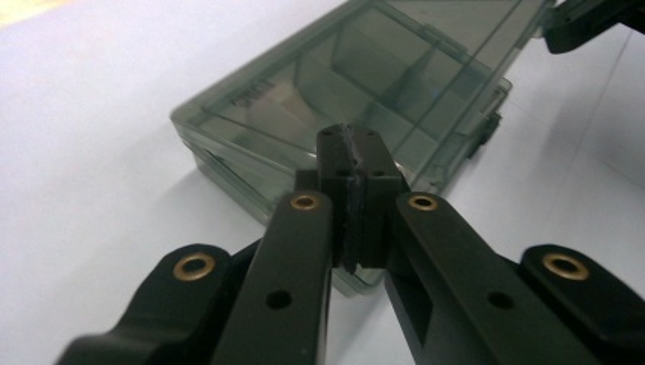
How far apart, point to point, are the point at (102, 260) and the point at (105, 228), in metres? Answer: About 0.018 m
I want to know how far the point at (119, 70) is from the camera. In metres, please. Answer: About 0.241 m
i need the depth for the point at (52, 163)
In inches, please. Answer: About 7.8 in
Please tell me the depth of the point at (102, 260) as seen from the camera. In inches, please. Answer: About 7.0 in
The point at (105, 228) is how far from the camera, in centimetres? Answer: About 18.5 cm
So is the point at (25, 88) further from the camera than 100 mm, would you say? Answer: Yes
